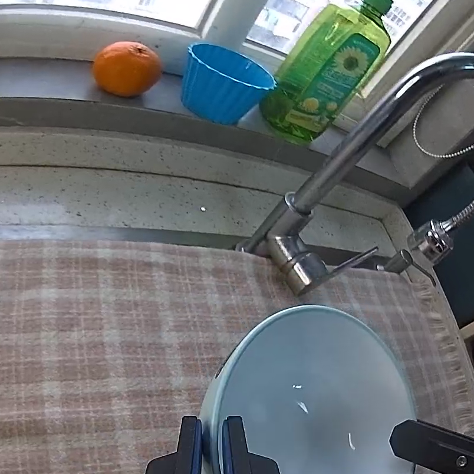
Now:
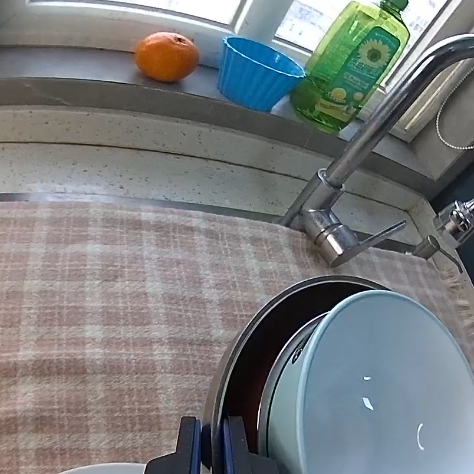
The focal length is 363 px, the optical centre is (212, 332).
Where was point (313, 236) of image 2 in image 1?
[280, 263]
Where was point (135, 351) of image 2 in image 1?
[94, 408]
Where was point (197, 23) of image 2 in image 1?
[161, 28]
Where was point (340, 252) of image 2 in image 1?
[307, 282]
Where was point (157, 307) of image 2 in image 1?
[115, 358]
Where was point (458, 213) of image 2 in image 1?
[433, 233]
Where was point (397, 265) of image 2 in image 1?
[368, 283]
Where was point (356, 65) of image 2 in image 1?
[332, 74]
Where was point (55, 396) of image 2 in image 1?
[19, 458]
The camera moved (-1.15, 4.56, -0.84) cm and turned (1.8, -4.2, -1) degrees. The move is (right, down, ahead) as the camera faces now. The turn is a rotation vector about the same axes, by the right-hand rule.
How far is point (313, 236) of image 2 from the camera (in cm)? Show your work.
In image 1: (280, 263)
Lens distortion: too large to triangulate
Estimated depth: about 36.4 cm
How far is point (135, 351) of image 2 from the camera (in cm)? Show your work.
In image 1: (94, 408)
Lens distortion: too large to triangulate
Estimated depth: about 25.5 cm
